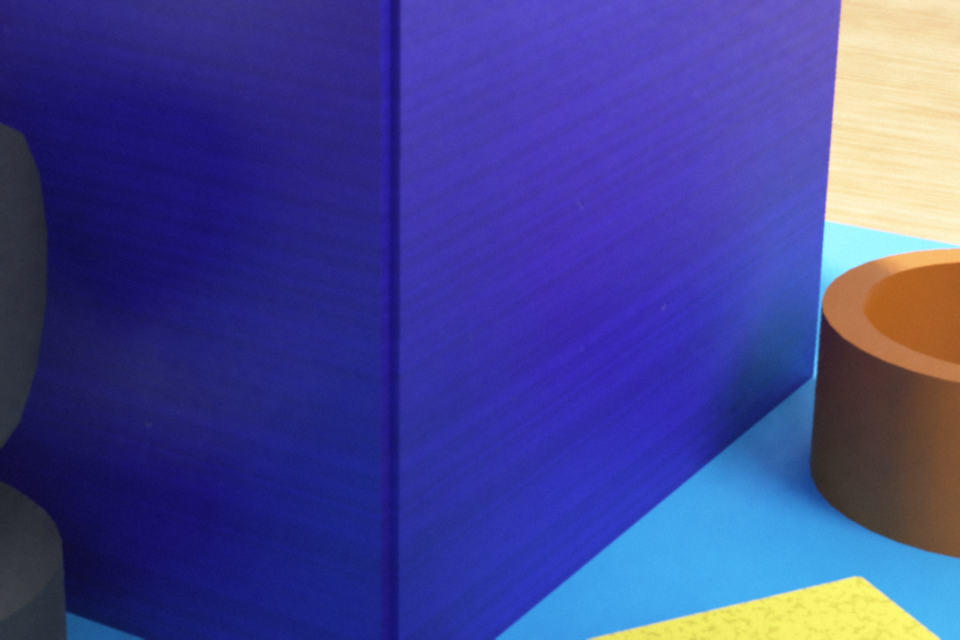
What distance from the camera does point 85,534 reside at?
57.2 cm

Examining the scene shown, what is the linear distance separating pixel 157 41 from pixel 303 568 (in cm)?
12.0

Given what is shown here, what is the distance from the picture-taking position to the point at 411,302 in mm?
508

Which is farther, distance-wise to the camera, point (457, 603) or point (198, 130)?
point (457, 603)

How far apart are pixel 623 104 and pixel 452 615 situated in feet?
0.413

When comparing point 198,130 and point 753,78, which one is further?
point 753,78

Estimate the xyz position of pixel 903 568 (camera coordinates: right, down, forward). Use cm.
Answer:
(10.6, 6.2, 61.1)

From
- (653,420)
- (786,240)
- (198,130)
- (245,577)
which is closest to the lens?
(198,130)

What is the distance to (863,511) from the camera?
2.066ft

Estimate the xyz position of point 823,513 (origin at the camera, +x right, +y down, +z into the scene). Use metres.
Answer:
(0.090, 0.051, 0.638)

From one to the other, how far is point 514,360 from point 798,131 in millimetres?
152

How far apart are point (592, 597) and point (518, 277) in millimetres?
93

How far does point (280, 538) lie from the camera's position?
0.539 m

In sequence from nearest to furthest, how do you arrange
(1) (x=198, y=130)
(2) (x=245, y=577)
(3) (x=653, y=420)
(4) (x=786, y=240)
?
(1) (x=198, y=130), (2) (x=245, y=577), (3) (x=653, y=420), (4) (x=786, y=240)

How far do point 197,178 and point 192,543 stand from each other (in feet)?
0.292

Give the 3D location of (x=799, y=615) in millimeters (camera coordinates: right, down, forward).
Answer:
(70, 65, 534)

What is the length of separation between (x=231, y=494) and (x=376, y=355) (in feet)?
0.191

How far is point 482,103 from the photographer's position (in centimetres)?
51.6

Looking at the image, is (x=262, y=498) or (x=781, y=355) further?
(x=781, y=355)

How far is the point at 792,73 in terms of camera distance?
2.152 feet

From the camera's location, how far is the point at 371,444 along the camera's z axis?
1.693 ft

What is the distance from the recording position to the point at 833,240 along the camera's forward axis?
2.700 ft

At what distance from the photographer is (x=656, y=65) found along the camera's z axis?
1.914 ft
